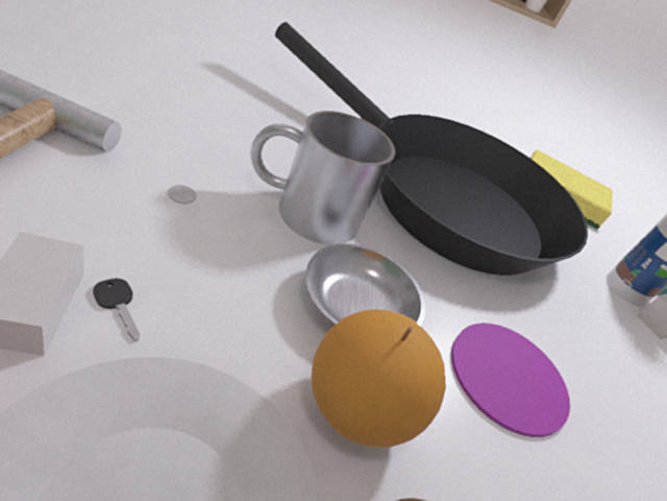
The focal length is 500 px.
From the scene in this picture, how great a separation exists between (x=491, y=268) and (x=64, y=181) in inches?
14.55

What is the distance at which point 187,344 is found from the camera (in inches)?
12.60

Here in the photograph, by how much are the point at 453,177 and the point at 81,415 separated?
1.514 feet

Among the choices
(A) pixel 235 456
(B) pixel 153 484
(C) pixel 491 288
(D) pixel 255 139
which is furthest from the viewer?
(C) pixel 491 288

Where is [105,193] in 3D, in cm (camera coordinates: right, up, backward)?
(-17.8, 4.4, -39.4)

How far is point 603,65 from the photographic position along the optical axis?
1.337 m

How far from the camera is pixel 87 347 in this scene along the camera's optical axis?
0.975 ft

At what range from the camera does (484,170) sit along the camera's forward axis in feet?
2.027

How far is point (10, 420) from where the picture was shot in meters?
0.243

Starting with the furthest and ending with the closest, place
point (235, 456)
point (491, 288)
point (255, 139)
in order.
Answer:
1. point (491, 288)
2. point (255, 139)
3. point (235, 456)

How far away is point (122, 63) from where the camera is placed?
0.544m

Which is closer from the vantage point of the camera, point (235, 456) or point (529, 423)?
point (235, 456)

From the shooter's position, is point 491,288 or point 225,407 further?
point 491,288

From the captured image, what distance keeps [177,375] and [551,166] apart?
546 millimetres

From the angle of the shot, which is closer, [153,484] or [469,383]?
[153,484]

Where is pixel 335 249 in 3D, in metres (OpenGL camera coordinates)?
(0.001, 0.000, -0.404)

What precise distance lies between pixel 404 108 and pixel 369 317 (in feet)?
1.580

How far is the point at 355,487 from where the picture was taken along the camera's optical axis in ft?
0.947

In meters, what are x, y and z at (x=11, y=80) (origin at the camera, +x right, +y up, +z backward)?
(-0.264, 0.139, -0.414)

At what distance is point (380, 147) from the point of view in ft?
1.420

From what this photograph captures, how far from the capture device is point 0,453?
9.16 inches

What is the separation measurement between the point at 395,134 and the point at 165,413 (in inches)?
15.63

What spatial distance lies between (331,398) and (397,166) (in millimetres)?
348
